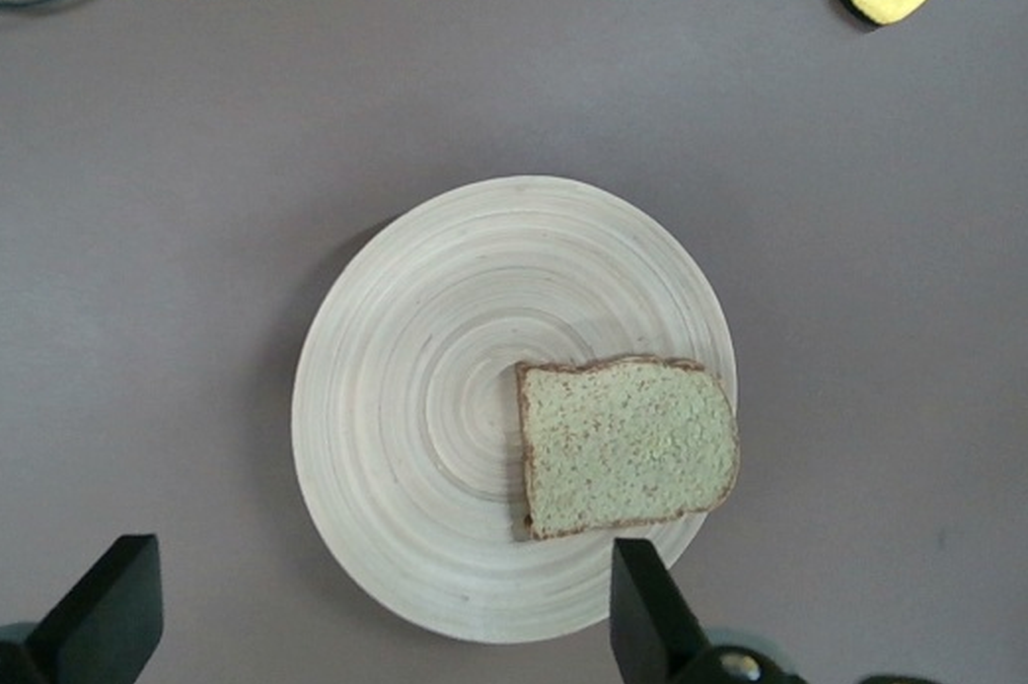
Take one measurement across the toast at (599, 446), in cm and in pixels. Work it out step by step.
True size ≈ 14.3 cm
Edges: (524, 453), (736, 435)
Apparent size = √((736 - 524)² + (453 - 435)²) = 213 px
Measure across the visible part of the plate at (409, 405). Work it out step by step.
True size ≈ 30.2 cm
Edges: (377, 601), (622, 200)
Apparent size = √((622 - 377)² + (601 - 200)²) = 470 px
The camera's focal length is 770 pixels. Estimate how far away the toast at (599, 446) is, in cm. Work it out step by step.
Depth = focal length · true size / apparent size = 770 · 14.3 / 213 = 51.7 cm
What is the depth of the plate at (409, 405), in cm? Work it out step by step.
Depth = focal length · true size / apparent size = 770 · 30.2 / 470 = 49.5 cm
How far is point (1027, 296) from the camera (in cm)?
64.6
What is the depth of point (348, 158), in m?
0.502
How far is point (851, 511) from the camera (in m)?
0.608
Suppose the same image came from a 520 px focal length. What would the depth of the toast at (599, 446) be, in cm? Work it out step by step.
Depth = focal length · true size / apparent size = 520 · 14.3 / 213 = 34.9 cm
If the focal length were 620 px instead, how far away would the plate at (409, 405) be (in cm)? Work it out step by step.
Depth = focal length · true size / apparent size = 620 · 30.2 / 470 = 39.8 cm
